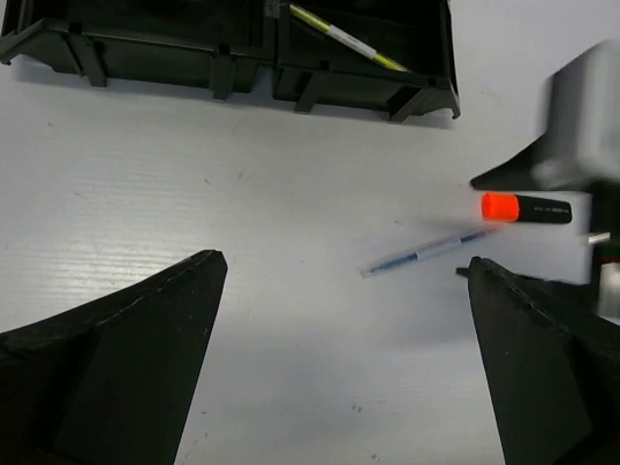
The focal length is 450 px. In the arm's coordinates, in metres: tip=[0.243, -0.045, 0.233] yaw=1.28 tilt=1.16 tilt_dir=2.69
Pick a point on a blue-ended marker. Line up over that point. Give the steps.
Blue-ended marker: at (435, 249)
Where the gripper would land: (254, 301)
Offset right in the image ≈ 0.160 m
Offset up in the image ≈ 0.053 m
Image right, in the arm's axes = (cos(yaw), sin(yaw)) = (cos(1.28), sin(1.28)) = (0.287, 0.958)
Image up, in the arm's axes = (-sin(yaw), cos(yaw)) = (-0.958, 0.287)
Move = offset right * image right + offset up * image up = 0.160 * (0.287, 0.958) + 0.053 * (-0.958, 0.287) = (-0.005, 0.168) m
Target = tip + move = (0.243, -0.045) + (-0.005, 0.168) = (0.238, 0.123) m
Length of the move = sqrt((-0.005)^2 + 0.168^2) = 0.168 m
Lined up before the move (within 0.02 m)? 0.168 >= 0.02, so no
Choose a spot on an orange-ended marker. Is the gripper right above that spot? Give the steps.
Orange-ended marker: at (508, 208)
Where the gripper would land: (254, 301)
Offset right in the image ≈ 0.233 m
Offset up in the image ≈ 0.095 m
Image right, in the arm's axes = (cos(yaw), sin(yaw)) = (cos(1.28), sin(1.28)) = (0.287, 0.958)
Image up, in the arm's axes = (-sin(yaw), cos(yaw)) = (-0.958, 0.287)
Move = offset right * image right + offset up * image up = 0.233 * (0.287, 0.958) + 0.095 * (-0.958, 0.287) = (-0.024, 0.250) m
Target = tip + move = (0.243, -0.045) + (-0.024, 0.250) = (0.219, 0.205) m
Length of the move = sqrt((-0.024)^2 + 0.250^2) = 0.251 m
Lined up (within 0.02 m)? 0.251 >= 0.02, so no
